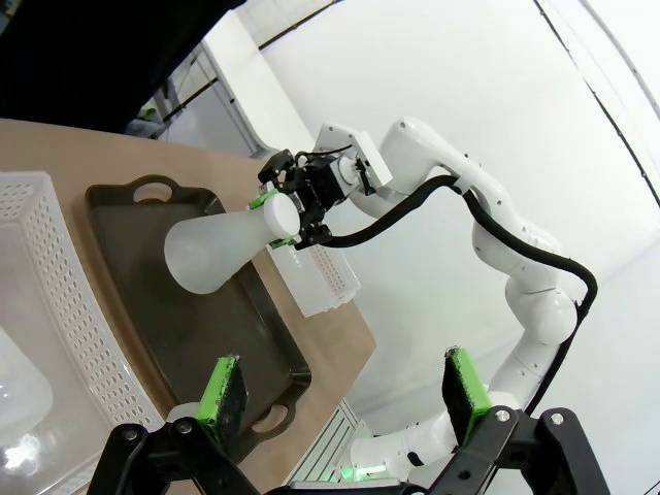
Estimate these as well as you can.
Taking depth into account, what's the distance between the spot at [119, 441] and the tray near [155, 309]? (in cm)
38.1

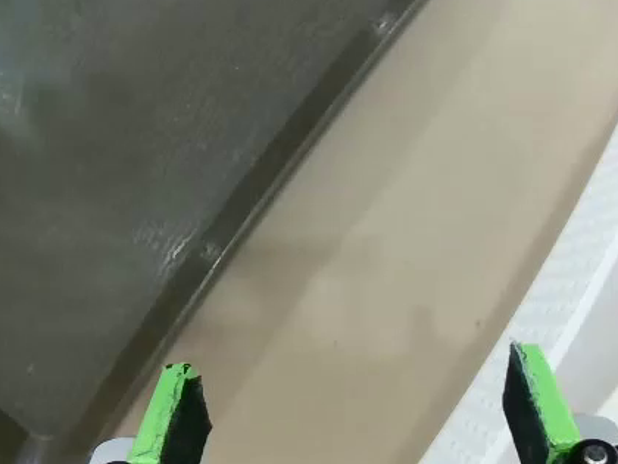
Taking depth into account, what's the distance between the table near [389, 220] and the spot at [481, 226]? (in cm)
4.7

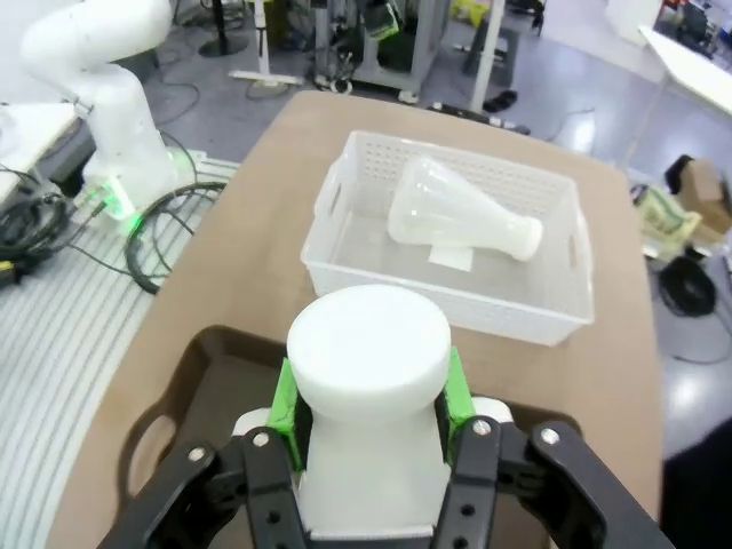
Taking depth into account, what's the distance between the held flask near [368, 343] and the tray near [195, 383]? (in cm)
30.6

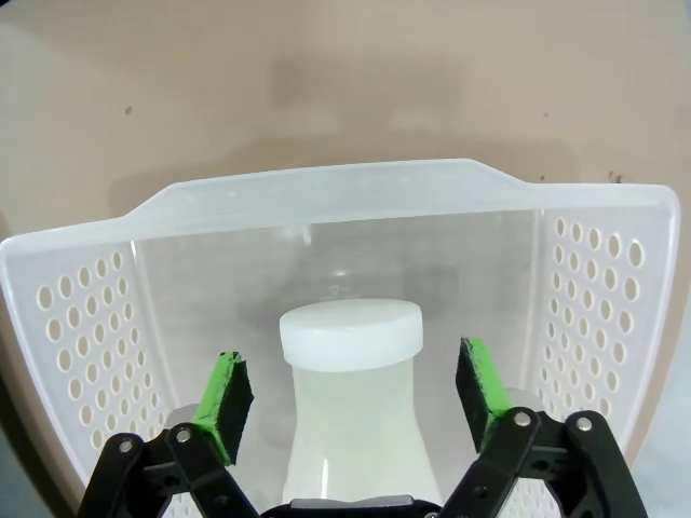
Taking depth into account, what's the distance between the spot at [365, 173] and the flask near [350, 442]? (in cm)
8.9

